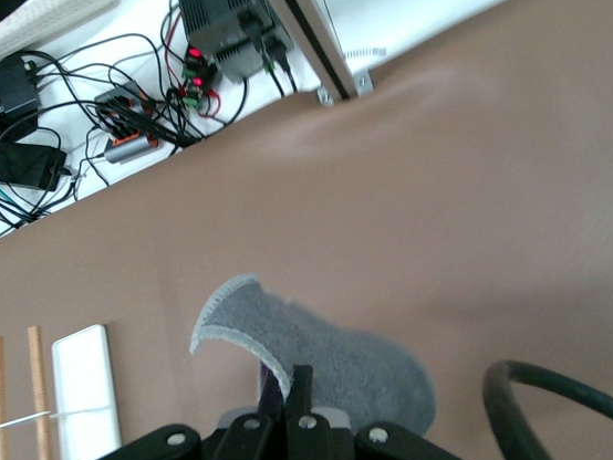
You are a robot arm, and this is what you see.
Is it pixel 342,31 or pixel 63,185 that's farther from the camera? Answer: I'd go with pixel 63,185.
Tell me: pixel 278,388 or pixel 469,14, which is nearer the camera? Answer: I'd say pixel 278,388.
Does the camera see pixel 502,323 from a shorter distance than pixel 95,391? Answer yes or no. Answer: yes
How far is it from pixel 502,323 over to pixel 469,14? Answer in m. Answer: 0.416 metres
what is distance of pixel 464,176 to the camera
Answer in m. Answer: Maybe 0.532 metres.
